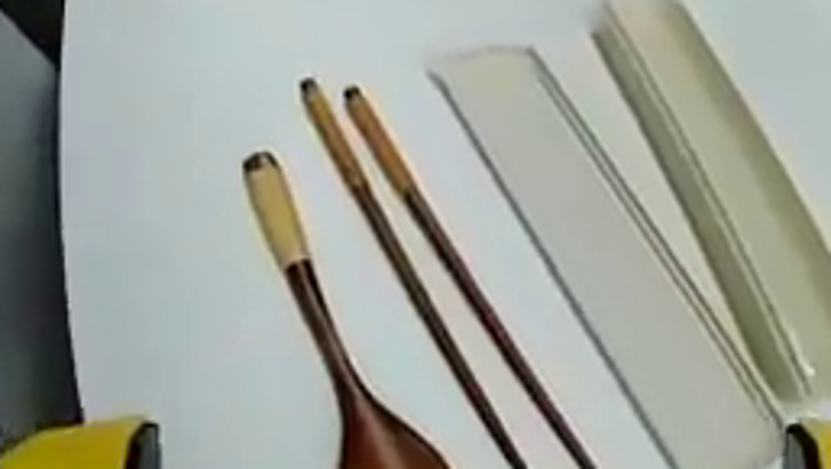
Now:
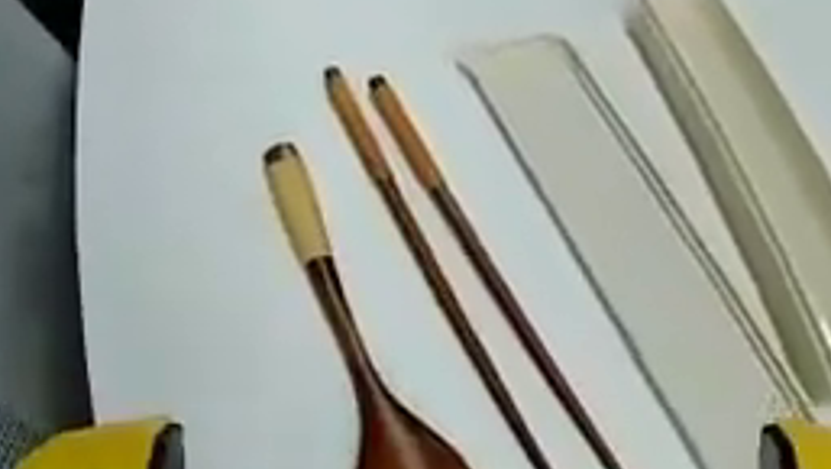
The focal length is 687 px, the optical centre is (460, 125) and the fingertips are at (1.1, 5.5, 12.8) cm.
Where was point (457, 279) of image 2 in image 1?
[431, 282]
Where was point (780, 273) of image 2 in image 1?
[742, 273]
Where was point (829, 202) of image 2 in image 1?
[790, 205]
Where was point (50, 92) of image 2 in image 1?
[32, 103]
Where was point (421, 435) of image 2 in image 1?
[400, 432]
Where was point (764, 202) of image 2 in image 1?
[727, 205]
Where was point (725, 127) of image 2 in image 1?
[688, 133]
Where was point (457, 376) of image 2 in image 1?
[433, 375]
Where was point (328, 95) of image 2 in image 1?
[304, 105]
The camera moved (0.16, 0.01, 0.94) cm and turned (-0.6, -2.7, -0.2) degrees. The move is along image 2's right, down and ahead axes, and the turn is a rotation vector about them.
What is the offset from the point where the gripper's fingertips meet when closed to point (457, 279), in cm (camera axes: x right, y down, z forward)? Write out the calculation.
Match in image 1: (431, 282)
Lens distortion: small
With the camera's turn undone = (431, 282) rotated by (0.6, 2.7, 0.2) degrees = (463, 274)
Shift in x = 463 - 457 = 6 px, too small to triangulate
Depth by eye ~ 25.7 cm
Right of the camera = (x - centre x) * depth / focal length = (457 - 460) * 25.7 / 687 = -0.1 cm
Down from the camera = (y - centre y) * depth / focal length = (279 - 125) * 25.7 / 687 = 5.8 cm
Offset = (right, down, depth) - fingertips = (-0.1, 5.8, 25.7) - (1.1, 5.5, 12.8) = (-1.2, 0.3, 12.9) cm
Between the fingers? no
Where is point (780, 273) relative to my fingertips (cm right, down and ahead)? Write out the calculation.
Match in image 1: (742, 273)
Lens distortion: too large to triangulate
Depth by eye ~ 26.1 cm
Right of the camera ~ 13.4 cm
Down from the camera ~ 6.2 cm
Offset = (right, down, depth) - fingertips = (13.4, 6.2, 26.1) - (1.1, 5.5, 12.8) = (12.3, 0.7, 13.3) cm
Between the fingers? no
